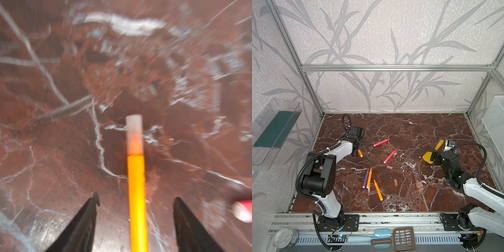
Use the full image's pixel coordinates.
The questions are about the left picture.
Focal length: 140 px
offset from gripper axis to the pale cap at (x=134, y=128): 0.001 meters right, then 0.024 meters up
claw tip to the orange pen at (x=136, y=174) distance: 0.036 meters
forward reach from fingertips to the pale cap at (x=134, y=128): 0.059 meters
